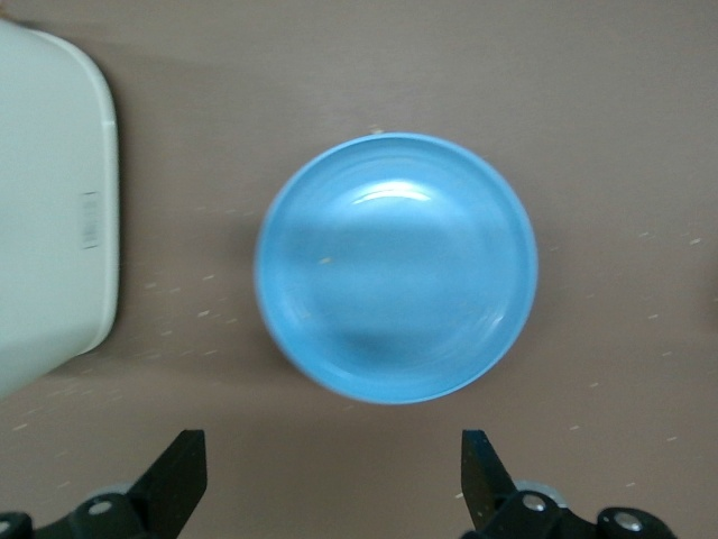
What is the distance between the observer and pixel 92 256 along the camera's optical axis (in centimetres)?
29.7

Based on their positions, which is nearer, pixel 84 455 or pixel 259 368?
pixel 259 368

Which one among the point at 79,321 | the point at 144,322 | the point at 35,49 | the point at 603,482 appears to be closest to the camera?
the point at 35,49

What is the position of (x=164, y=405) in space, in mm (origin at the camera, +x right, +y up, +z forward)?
(-169, -112, 368)

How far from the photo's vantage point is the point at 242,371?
0.36 m

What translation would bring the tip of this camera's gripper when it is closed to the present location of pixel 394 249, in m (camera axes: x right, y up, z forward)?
(0.034, 0.081, 0.162)

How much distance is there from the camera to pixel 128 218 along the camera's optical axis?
330mm

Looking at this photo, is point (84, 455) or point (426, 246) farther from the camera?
point (84, 455)

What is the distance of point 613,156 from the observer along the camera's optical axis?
31.2 centimetres

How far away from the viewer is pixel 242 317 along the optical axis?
0.35m

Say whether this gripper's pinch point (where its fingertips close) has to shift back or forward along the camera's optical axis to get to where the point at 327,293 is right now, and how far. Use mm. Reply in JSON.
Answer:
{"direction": "forward", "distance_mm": 171}

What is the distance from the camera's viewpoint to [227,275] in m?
0.34

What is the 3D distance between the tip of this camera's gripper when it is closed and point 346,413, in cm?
20.9

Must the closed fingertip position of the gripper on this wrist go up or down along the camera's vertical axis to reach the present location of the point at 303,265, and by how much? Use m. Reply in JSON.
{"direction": "up", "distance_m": 0.069}

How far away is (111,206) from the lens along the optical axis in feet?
1.01

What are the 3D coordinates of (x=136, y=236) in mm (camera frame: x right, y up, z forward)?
(-175, 29, 333)

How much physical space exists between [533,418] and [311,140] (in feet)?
0.94

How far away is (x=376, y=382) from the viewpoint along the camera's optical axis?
34.1 centimetres

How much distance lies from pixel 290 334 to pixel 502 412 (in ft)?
0.62

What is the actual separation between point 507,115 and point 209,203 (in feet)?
0.74

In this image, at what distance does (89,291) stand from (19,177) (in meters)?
0.10

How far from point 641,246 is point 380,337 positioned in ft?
0.69

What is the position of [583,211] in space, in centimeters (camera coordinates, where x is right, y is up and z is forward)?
(16.4, 4.7, 32.2)

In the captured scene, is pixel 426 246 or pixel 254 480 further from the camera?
pixel 254 480

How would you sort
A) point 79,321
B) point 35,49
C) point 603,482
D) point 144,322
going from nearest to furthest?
point 35,49
point 79,321
point 144,322
point 603,482

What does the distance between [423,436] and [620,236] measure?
0.22 meters

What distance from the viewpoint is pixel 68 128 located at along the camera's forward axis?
0.854 feet
